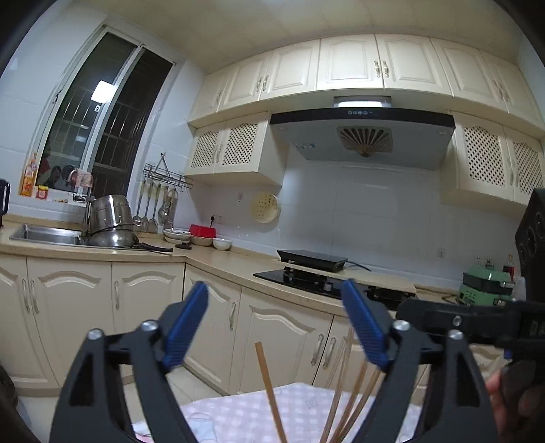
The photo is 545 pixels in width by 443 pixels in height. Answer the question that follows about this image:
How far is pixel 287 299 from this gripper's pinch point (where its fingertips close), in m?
0.671

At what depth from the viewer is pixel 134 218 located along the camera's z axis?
125.7 centimetres

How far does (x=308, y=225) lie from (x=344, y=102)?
79.5 cm

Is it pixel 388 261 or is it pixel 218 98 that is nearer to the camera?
pixel 388 261

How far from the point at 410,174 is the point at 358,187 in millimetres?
355

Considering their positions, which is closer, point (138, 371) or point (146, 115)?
point (138, 371)

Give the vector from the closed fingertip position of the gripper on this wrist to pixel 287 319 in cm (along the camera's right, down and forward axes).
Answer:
(5.0, 31.5, 62.4)

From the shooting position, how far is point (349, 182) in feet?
4.106

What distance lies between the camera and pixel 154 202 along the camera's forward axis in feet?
4.604

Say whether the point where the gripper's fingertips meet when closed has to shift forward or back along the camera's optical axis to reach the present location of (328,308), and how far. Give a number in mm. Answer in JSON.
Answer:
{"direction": "forward", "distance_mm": 547}

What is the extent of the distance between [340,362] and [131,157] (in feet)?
5.855

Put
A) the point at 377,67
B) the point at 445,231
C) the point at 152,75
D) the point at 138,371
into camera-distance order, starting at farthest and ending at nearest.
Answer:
1. the point at 152,75
2. the point at 445,231
3. the point at 377,67
4. the point at 138,371

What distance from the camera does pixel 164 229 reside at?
1.499 meters

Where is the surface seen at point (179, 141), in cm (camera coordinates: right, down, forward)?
(-78.1, -71.4, 149.2)

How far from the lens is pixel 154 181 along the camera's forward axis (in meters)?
1.367

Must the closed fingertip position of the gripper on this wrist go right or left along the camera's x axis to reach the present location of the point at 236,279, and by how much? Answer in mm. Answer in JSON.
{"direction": "left", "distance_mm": 163}

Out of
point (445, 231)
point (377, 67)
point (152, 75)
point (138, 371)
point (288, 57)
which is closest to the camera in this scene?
point (138, 371)

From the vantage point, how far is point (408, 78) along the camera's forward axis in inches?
26.92

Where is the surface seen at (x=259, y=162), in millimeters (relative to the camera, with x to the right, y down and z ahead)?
(-90, -394, 1214)

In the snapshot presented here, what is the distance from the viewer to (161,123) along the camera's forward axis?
1313 mm

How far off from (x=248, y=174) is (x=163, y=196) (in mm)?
721

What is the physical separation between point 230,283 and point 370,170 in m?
1.044

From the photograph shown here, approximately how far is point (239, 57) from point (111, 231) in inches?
63.24

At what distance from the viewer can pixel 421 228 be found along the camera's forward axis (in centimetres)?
100.3

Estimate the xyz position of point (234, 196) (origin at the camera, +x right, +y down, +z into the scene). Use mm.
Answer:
(-327, -262, 1700)

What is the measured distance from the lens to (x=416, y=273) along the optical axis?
0.994m

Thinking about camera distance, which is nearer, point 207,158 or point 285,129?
point 285,129
